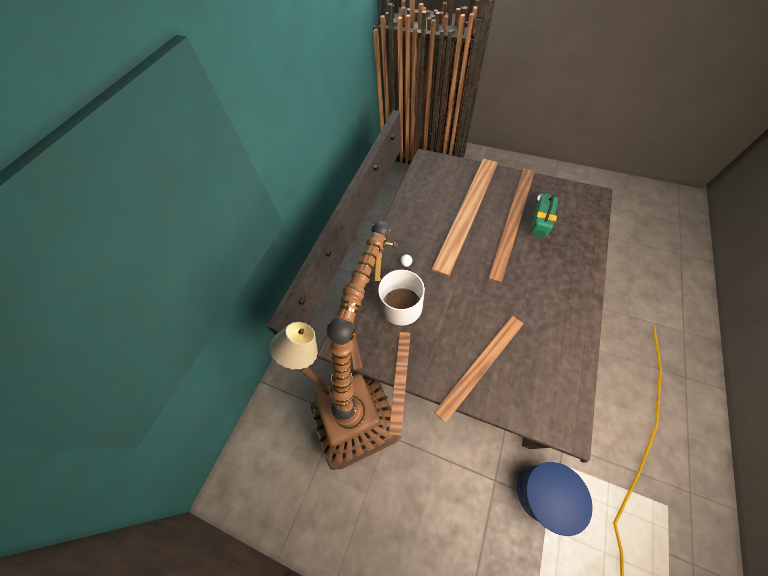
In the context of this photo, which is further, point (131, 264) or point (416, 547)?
point (416, 547)

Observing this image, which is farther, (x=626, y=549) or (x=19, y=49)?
(x=626, y=549)

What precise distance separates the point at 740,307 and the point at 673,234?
0.995 metres

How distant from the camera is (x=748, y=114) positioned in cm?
301.9

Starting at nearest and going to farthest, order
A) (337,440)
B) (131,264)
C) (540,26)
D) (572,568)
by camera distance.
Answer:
(131,264)
(337,440)
(572,568)
(540,26)

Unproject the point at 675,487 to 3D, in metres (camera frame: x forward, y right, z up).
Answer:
(2.400, 2.192, -1.500)

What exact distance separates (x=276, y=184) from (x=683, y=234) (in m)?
4.178

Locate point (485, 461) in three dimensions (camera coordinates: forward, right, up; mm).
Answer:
(2551, 811, -1386)

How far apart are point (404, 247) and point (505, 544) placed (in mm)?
2299

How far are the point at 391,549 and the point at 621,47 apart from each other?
4.688 metres

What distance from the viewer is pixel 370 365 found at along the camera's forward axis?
2.122 m

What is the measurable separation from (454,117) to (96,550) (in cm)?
419.9

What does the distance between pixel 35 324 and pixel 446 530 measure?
105.39 inches

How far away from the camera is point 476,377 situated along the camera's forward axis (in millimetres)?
2029

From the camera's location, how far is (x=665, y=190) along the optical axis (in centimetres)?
375.1

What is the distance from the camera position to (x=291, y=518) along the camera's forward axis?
2.445 m

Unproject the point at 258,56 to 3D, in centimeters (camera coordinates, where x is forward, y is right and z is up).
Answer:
(182.8, -71.9, 132.6)

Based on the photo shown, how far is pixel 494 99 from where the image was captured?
3741mm

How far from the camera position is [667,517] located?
2.316m

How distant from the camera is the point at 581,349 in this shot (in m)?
2.093

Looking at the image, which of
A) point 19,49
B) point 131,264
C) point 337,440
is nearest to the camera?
point 19,49

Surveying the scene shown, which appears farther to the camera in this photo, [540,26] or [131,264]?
[540,26]

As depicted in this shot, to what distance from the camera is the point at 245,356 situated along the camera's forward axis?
260.7 centimetres
